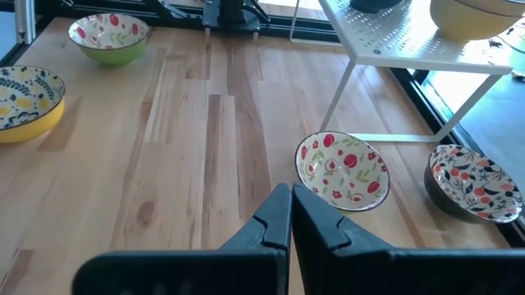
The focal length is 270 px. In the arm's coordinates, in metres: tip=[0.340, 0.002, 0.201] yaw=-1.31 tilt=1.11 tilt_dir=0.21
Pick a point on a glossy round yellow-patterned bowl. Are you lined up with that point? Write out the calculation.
Glossy round yellow-patterned bowl: pixel (31, 85)
Where the gripper would land, going straight down: below the picture
Error right in the picture ≈ -0.324 m
Error up in the picture ≈ 0.247 m
Picture right, in the arm's axes = (cos(yaw), sin(yaw)) = (cos(-1.31), sin(-1.31)) = (0.258, -0.966)
Picture up, in the arm's axes = (-sin(yaw), cos(yaw)) = (0.966, 0.258)
Move = error right * picture right + error up * picture up = -0.324 * (0.258, -0.966) + 0.247 * (0.966, 0.258) = (0.155, 0.377) m
Target = tip + move = (0.340, 0.002) + (0.155, 0.377) = (0.495, 0.379) m
Length of the move = sqrt(0.155^2 + 0.377^2) = 0.408 m
Lined up (within 0.02 m)? 0.408 >= 0.02, so no
